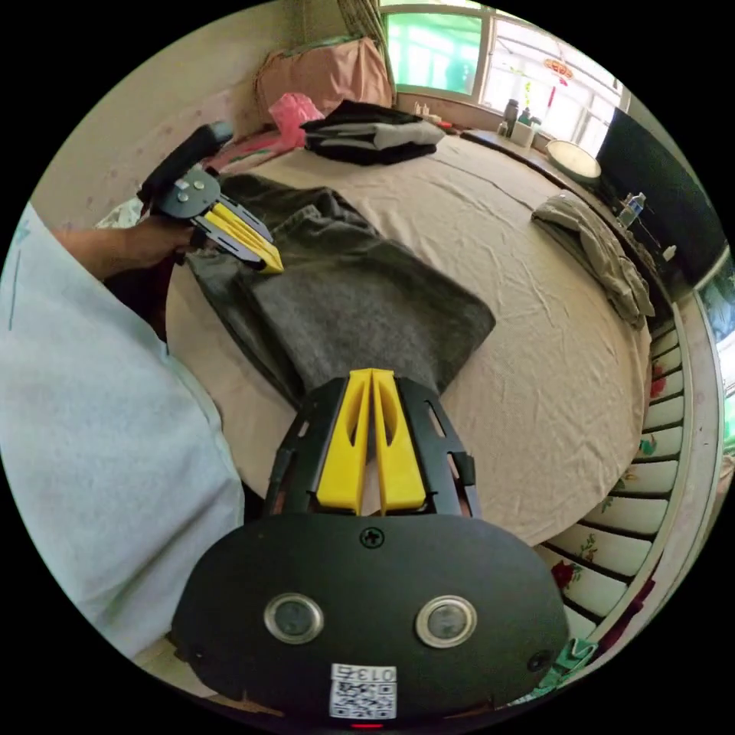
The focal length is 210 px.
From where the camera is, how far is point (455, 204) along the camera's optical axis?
0.37 metres

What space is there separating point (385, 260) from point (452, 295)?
9.8 centimetres

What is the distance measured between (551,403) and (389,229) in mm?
390

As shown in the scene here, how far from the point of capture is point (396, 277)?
0.26 meters

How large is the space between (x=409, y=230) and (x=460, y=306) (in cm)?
20.2

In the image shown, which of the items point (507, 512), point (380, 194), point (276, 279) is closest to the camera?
point (507, 512)

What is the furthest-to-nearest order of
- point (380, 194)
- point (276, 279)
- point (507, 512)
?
point (380, 194)
point (276, 279)
point (507, 512)

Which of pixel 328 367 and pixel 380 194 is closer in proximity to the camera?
pixel 328 367

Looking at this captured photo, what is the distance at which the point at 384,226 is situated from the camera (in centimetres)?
33.8

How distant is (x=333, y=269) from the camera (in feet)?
0.89

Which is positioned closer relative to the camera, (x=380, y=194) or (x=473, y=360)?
(x=473, y=360)

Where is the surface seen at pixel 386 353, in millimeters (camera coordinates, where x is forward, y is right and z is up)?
(235, 20, 21)

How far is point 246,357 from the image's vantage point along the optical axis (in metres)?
0.26

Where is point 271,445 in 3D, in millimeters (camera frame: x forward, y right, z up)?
(232, -116, -87)

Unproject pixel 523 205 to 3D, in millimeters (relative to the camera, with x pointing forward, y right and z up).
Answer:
(385, 425, 457)

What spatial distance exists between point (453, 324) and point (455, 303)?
0.086 ft

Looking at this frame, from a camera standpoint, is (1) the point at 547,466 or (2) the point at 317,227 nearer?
(1) the point at 547,466

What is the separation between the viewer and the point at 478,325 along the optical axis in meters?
0.24

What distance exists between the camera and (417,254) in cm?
31.4

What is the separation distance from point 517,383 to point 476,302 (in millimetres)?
124

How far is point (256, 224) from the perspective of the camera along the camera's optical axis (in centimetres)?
22.2

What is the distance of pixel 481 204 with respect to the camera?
0.37m

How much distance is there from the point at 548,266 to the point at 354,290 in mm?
411
